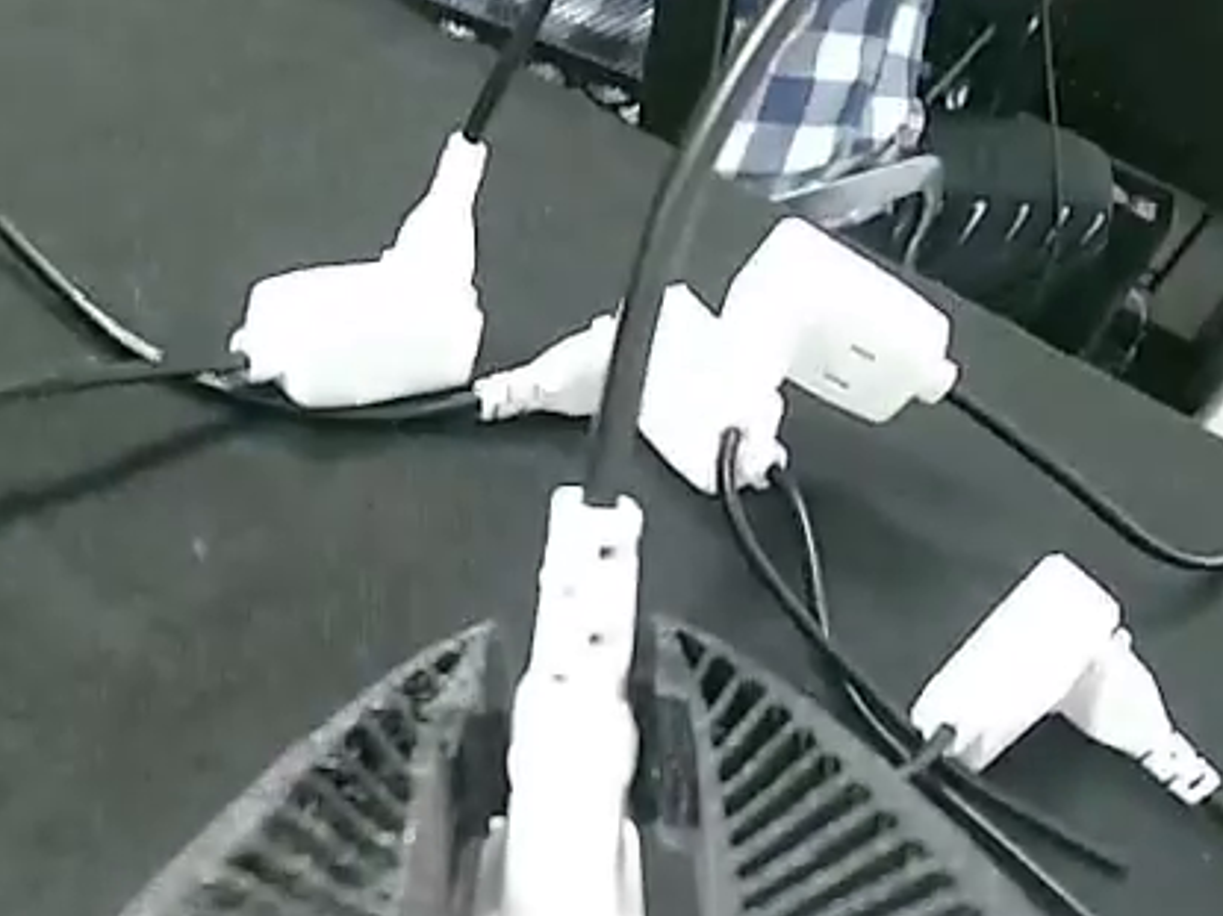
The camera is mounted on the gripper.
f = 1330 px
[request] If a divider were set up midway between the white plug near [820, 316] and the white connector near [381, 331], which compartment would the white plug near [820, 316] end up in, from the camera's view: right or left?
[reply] Right.
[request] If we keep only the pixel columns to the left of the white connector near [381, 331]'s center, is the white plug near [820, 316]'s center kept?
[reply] No.
